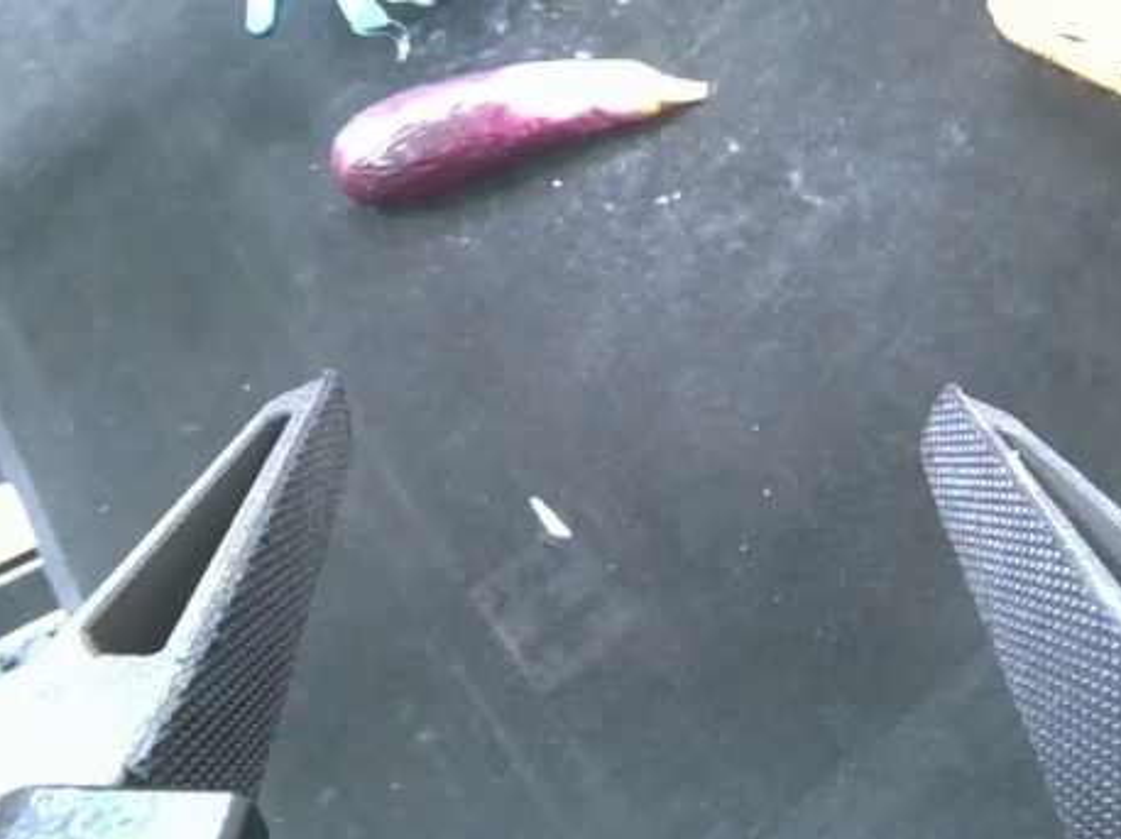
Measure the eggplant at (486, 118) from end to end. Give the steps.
True size: about 15.0 cm
Opposite edges: (334, 172), (645, 63)
Apparent size = sqrt((645 - 334)^2 + (172 - 63)^2) = 330 px
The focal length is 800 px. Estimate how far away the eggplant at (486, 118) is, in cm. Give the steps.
Distance from the camera = focal length * true size / apparent size = 800 * 15.0 / 330 = 36.4 cm
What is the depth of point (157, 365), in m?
0.40
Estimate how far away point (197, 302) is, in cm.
40.4
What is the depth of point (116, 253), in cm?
43.4
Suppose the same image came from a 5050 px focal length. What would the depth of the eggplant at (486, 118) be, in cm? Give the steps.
Distance from the camera = focal length * true size / apparent size = 5050 * 15.0 / 330 = 229.5 cm
